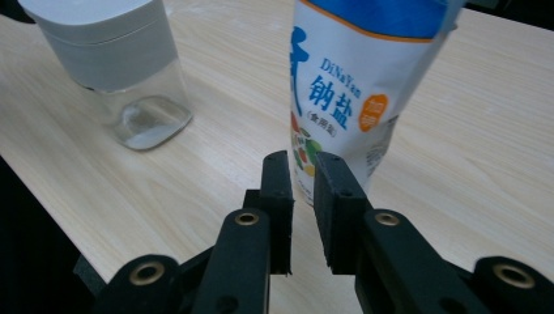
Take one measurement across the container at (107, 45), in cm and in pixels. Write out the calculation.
Real size ≈ 7.8 cm
Edges: (76, 82), (167, 20)
Size in pixels = √((167 − 76)² + (82 − 20)²) = 110 px
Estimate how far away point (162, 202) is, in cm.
21.9
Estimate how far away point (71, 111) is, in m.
0.282
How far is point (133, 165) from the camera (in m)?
0.241
